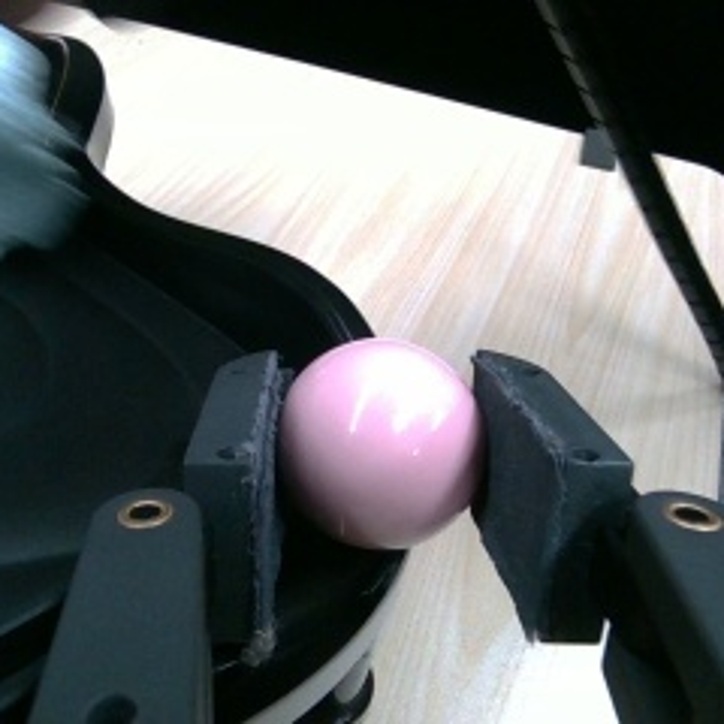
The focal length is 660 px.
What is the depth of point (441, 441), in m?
0.091
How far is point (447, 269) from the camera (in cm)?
33.4
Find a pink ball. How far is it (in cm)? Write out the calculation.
Location: (378, 420)
Opposite edges: (381, 339), (381, 547)
Size in the image = 547 - 339 = 208 px
Real size ~ 3.1 cm
Distance from the camera = focal length * real size / size in the image = 660 * 3.1 / 208 = 9.8 cm
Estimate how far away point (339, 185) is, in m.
0.380
